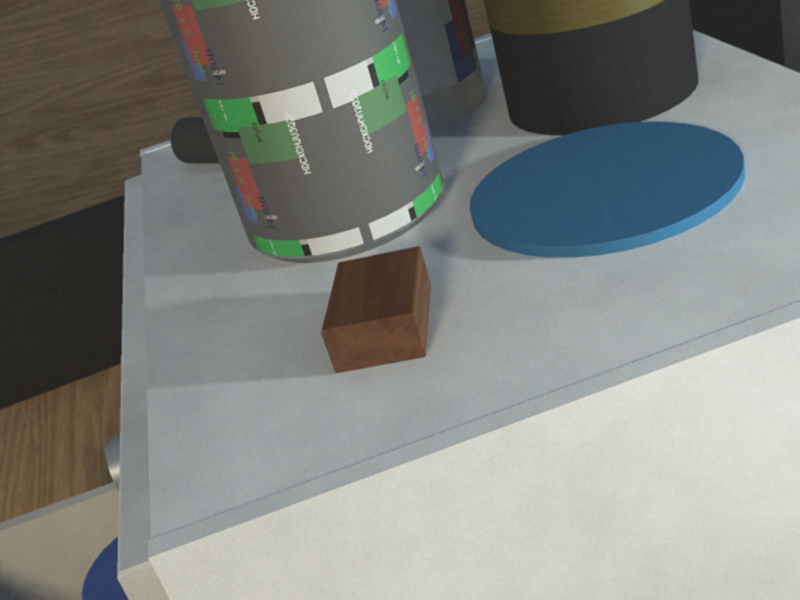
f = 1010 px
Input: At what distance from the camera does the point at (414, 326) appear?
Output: 272 millimetres
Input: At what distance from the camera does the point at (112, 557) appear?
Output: 520 millimetres
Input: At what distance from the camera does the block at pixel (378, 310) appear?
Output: 277 millimetres
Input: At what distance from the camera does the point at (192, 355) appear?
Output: 313 millimetres
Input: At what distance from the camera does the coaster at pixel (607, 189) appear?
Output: 327 millimetres
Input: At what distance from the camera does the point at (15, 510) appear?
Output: 779 millimetres
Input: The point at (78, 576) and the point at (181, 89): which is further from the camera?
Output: The point at (181, 89)
